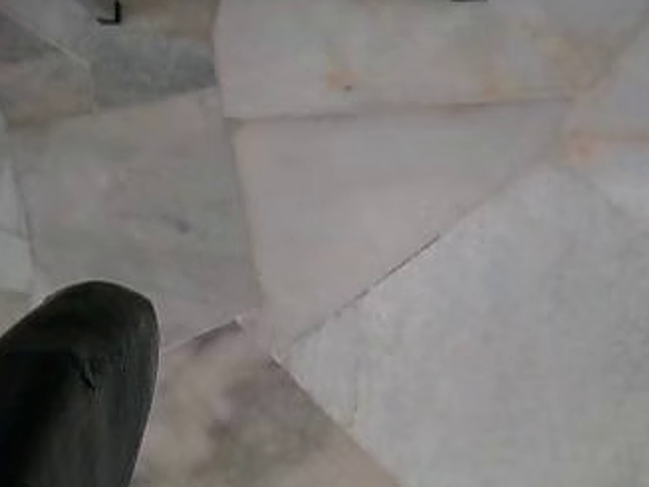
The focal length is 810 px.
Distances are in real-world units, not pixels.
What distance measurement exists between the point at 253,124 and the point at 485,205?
0.788 feet

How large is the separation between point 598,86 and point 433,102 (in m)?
0.14

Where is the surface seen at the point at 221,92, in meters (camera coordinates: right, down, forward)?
(-0.099, -0.145, 0.783)

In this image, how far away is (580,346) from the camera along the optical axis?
632 millimetres

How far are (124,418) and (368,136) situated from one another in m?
0.63

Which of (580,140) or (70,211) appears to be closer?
(580,140)

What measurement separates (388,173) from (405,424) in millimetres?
222

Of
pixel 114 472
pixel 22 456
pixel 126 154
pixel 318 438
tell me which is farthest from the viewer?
pixel 126 154

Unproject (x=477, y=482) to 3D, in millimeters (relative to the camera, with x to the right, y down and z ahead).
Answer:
(132, 205, 678)

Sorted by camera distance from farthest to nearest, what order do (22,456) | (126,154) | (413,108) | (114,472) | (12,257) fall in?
1. (12,257)
2. (126,154)
3. (413,108)
4. (114,472)
5. (22,456)

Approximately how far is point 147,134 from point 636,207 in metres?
0.48

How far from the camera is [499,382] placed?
26.18 inches

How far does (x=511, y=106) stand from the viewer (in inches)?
25.53

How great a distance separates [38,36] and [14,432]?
0.92 metres

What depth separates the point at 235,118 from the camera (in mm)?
777

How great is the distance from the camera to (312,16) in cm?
72.8

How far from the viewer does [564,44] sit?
24.62 inches

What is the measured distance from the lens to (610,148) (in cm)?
61.4

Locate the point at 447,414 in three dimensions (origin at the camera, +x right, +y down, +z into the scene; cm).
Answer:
(10.7, 14.9, 68.9)

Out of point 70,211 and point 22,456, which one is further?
point 70,211

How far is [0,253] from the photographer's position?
95.6 cm

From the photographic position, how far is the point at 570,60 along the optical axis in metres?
0.62

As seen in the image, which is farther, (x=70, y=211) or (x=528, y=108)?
(x=70, y=211)
